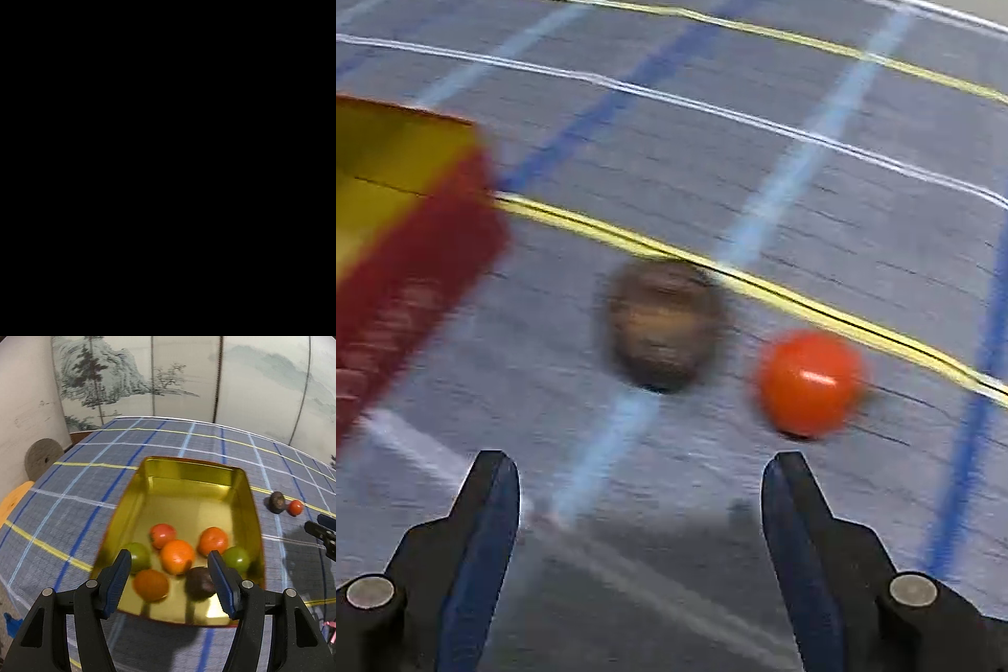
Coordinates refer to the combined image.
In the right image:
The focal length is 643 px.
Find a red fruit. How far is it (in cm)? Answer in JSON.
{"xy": [810, 382], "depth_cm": 17.1}
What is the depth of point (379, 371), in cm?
19.8
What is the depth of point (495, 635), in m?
0.149
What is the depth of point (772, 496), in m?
0.108
